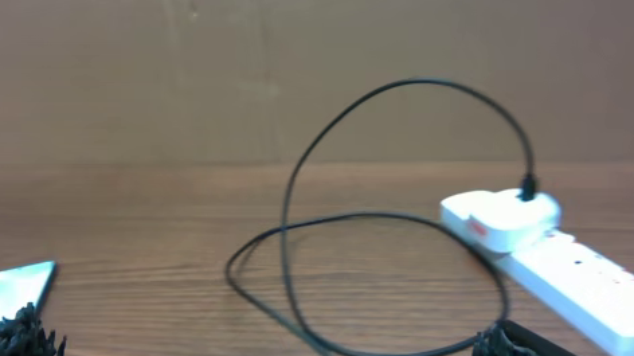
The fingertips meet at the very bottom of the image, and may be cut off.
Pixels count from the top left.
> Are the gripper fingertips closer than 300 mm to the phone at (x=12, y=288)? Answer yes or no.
no
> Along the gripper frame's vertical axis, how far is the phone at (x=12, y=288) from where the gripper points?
down by 204 mm
